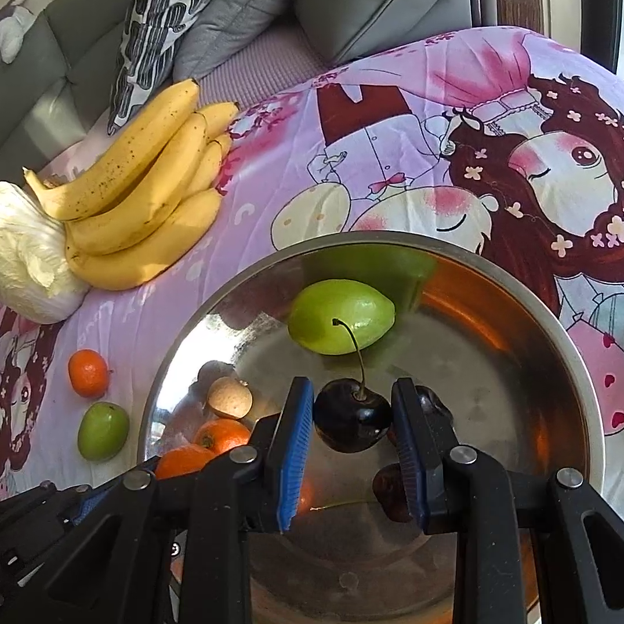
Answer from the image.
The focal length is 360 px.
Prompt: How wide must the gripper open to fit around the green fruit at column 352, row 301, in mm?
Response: 37 mm

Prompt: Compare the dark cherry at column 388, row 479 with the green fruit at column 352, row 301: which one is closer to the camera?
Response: The dark cherry

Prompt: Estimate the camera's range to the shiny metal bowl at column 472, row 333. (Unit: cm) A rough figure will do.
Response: 17 cm

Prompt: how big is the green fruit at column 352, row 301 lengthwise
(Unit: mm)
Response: 54 mm

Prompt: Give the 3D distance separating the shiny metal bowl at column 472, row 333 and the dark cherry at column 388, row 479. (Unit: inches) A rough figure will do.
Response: 3 in

